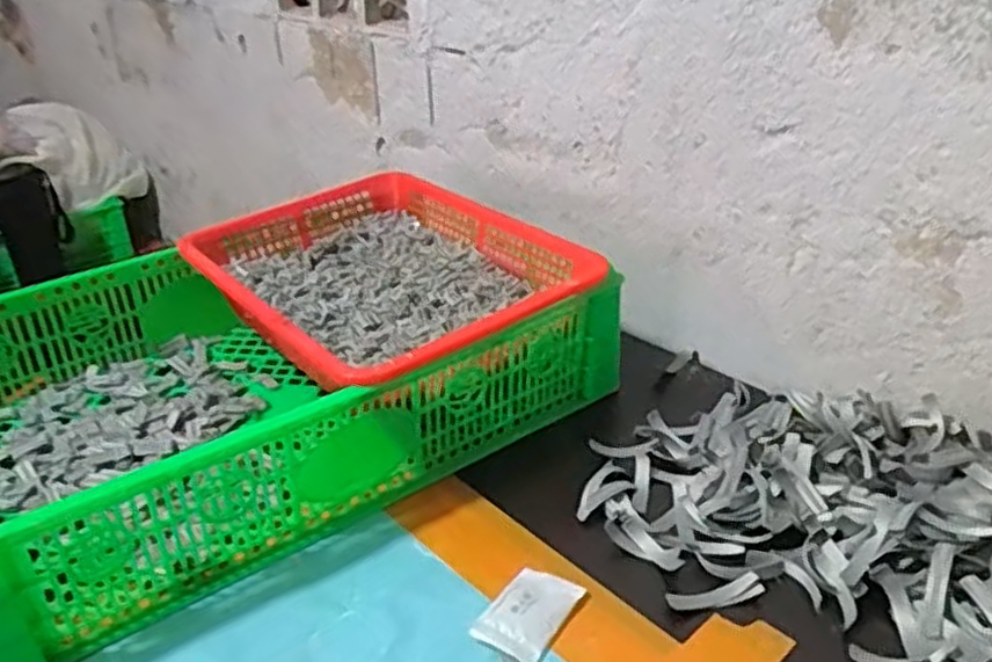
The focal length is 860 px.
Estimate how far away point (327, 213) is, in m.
0.66
